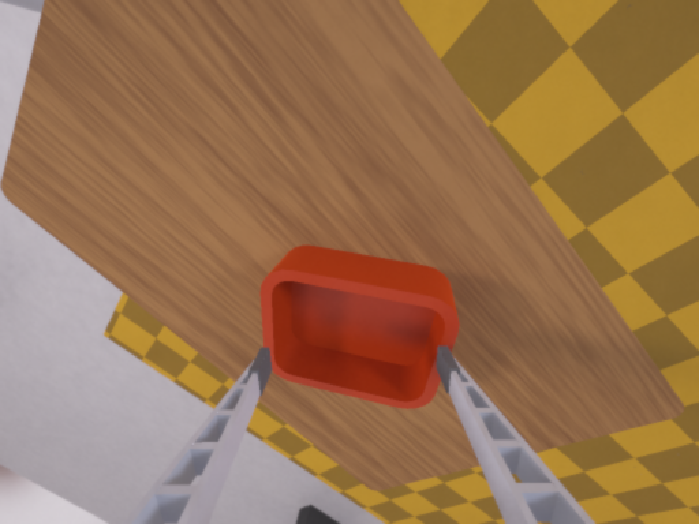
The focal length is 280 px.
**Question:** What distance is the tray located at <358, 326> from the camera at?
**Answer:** 202 mm

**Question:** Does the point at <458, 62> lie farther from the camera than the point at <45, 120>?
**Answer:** no

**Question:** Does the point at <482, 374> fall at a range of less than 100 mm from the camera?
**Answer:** no

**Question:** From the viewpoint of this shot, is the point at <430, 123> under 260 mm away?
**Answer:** yes

